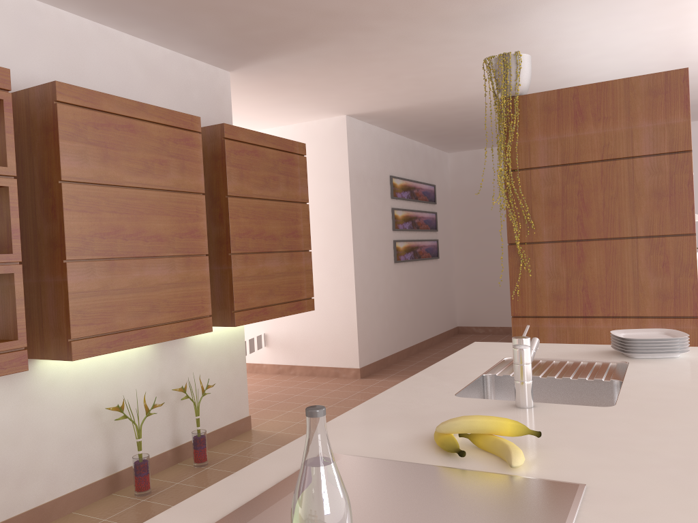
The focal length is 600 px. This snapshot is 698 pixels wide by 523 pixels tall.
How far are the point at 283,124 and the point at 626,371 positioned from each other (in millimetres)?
4693

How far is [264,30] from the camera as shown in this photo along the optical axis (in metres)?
3.46

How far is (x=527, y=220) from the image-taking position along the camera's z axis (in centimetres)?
327

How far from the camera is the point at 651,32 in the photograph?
12.6ft

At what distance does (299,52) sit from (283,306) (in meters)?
1.64

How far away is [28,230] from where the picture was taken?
8.83ft

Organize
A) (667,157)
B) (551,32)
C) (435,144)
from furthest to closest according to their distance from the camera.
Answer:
(435,144)
(551,32)
(667,157)

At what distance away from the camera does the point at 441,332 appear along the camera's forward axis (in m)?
7.78

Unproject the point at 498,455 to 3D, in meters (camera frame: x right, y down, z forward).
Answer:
(0.28, 0.37, 1.14)

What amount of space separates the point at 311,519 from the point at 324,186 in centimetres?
529

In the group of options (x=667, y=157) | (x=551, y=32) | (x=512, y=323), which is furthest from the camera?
(x=551, y=32)

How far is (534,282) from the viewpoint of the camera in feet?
10.7

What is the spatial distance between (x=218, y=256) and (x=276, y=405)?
176 cm

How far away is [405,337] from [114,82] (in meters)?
4.34

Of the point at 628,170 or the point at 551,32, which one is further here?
the point at 551,32

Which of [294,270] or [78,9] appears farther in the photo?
[294,270]

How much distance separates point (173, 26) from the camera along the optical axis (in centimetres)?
333

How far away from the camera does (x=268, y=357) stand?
20.4 feet

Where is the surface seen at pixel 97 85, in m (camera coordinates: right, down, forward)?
(-1.34, -0.93, 3.21)

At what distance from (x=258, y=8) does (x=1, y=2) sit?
3.90ft

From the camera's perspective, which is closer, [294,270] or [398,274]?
[294,270]

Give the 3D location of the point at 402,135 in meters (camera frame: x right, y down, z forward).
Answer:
(0.61, -1.43, 6.84)

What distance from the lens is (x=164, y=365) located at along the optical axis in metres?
3.55
